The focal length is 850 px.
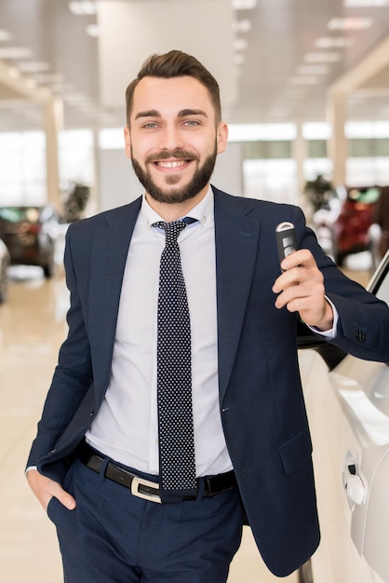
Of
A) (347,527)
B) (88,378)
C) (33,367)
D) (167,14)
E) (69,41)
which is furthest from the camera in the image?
(69,41)

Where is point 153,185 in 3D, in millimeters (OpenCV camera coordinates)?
(-86, -218, 1756)

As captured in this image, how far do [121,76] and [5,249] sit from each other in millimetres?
3003

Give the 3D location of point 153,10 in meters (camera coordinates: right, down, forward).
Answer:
(-0.59, -3.99, 12.08)

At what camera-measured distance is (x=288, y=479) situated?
1.68 m

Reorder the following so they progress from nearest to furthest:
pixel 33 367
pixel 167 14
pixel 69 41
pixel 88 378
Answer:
pixel 88 378 < pixel 33 367 < pixel 167 14 < pixel 69 41

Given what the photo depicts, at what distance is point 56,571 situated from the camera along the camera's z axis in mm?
3455

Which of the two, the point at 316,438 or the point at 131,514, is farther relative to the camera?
the point at 316,438

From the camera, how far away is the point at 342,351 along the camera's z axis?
228cm

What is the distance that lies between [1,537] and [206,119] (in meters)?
2.67

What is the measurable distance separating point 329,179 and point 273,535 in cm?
2951

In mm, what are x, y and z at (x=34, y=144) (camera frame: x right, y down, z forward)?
(-7333, -6735, 39062)

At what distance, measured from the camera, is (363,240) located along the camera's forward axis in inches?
567

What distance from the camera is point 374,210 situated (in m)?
12.4

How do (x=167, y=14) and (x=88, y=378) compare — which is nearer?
(x=88, y=378)

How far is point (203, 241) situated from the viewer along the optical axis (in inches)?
70.4

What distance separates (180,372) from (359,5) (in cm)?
1418

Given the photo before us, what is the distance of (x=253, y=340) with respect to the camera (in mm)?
1646

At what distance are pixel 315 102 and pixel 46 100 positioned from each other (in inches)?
404

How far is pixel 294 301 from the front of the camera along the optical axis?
143 centimetres

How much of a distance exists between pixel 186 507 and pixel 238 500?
4.7 inches

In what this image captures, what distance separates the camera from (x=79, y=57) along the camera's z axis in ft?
64.2

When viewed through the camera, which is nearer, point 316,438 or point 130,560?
point 130,560
